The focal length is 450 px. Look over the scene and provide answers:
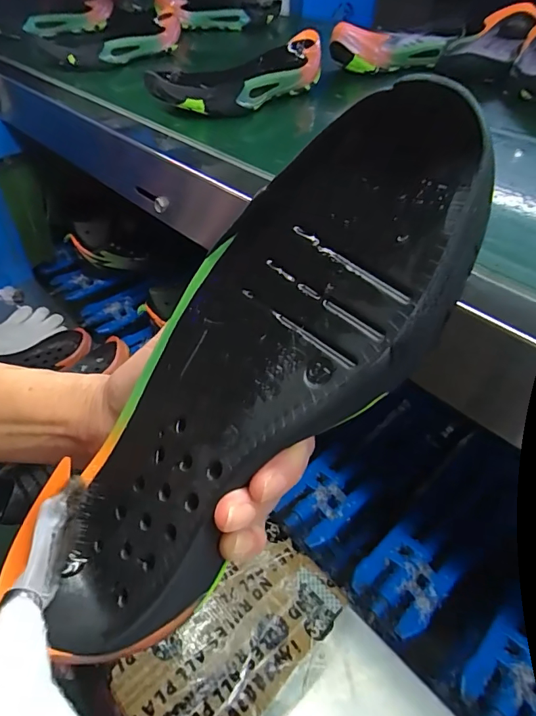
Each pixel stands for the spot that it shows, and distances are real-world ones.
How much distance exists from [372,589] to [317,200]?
0.506 m

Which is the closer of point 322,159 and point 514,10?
point 322,159

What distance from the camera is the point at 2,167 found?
0.806 meters

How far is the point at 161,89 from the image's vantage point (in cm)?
49.6

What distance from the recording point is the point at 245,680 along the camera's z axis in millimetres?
453

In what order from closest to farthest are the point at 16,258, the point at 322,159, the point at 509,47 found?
the point at 322,159 < the point at 509,47 < the point at 16,258

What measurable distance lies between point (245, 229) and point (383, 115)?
0.237 feet

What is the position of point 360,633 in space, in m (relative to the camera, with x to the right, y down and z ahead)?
(0.098, 0.295, 0.490)

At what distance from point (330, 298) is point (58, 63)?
724mm

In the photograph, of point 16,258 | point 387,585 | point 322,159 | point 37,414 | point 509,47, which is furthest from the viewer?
point 16,258

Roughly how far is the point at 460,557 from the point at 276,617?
0.261 metres

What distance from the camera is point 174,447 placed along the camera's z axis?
0.679 feet

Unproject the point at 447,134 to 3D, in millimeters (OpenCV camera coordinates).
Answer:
(58, -72, 147)

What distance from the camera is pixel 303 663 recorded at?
1.534 feet

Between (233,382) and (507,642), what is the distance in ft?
1.746

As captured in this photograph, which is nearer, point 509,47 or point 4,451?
point 4,451

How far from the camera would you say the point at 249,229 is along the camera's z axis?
0.204 m

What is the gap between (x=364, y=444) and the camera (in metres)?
0.776

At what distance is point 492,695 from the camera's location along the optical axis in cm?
48.3

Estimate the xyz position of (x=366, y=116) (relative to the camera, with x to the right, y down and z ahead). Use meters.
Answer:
(0.036, -0.088, 0.165)

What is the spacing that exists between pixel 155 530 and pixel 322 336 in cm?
11.4

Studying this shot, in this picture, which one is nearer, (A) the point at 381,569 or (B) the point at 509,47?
(A) the point at 381,569

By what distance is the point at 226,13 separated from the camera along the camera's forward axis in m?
0.857
